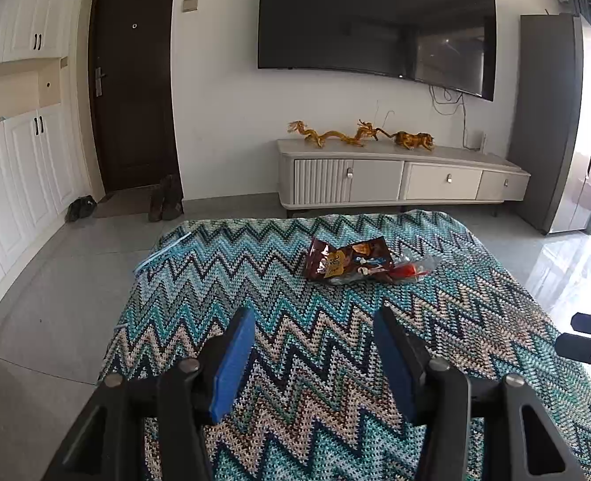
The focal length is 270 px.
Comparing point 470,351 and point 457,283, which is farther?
point 457,283

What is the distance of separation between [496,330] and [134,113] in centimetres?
241.6

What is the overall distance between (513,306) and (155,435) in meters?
0.472

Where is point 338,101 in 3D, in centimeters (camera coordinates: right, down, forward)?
(22.9, -76.7, 134.4)

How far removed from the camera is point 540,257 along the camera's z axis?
1178mm

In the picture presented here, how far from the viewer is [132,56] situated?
57.99 inches

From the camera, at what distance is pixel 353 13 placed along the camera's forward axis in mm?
1040

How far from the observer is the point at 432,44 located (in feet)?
3.774

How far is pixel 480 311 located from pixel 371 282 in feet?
0.541

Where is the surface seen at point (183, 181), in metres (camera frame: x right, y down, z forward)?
(-0.683, -0.355, 1.519)

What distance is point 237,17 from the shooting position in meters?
1.035

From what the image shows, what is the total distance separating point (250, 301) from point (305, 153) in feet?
3.331

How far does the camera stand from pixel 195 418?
0.056 m

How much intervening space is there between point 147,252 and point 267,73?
3.666 feet

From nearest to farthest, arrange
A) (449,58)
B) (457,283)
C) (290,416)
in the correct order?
1. (290,416)
2. (457,283)
3. (449,58)

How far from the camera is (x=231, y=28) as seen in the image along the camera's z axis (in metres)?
1.066

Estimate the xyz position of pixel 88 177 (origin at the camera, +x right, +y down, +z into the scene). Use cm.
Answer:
(-178.0, -53.3, 177.6)

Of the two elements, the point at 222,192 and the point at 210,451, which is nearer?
the point at 210,451

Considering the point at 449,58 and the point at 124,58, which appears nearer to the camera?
the point at 449,58

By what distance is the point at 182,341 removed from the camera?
273 millimetres

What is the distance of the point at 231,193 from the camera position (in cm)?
158.0

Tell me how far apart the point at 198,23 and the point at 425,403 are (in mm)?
1642

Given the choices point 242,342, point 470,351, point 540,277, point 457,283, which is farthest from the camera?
point 540,277
